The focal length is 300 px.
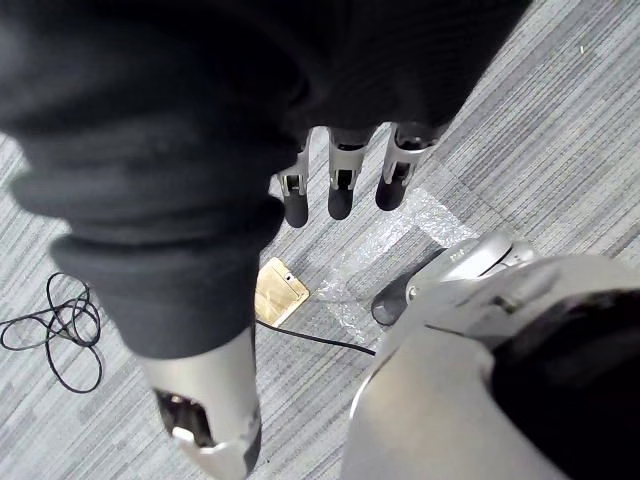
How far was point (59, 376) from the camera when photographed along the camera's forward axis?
715 mm

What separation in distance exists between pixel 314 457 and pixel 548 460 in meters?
0.617

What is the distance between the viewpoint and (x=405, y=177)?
163mm

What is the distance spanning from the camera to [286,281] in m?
0.610

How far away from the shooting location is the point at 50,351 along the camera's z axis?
0.720m

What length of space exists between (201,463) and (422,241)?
53.3 cm

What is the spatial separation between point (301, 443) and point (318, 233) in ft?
1.370

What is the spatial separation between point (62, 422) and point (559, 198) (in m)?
1.151

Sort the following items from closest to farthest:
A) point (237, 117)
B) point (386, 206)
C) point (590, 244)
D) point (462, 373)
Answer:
point (237, 117) → point (462, 373) → point (386, 206) → point (590, 244)

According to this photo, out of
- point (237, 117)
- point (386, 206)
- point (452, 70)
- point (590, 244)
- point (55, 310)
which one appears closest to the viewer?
point (237, 117)

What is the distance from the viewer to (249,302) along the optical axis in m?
0.069

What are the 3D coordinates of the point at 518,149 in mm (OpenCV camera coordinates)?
(357, -180, 526)

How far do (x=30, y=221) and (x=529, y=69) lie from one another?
1123mm

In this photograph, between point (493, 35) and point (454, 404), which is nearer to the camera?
point (493, 35)

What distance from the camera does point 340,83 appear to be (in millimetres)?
61

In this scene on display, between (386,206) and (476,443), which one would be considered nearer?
(476,443)

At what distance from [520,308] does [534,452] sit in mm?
66

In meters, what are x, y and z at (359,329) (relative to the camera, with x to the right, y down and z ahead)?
(0.089, 0.147, 0.581)

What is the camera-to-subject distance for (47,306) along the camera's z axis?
72.4 centimetres

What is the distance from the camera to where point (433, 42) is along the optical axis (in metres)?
0.058

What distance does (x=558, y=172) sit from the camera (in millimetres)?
515

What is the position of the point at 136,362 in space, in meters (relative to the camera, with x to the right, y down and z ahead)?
(-0.397, 0.246, 0.676)

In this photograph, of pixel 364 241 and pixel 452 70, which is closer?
pixel 452 70
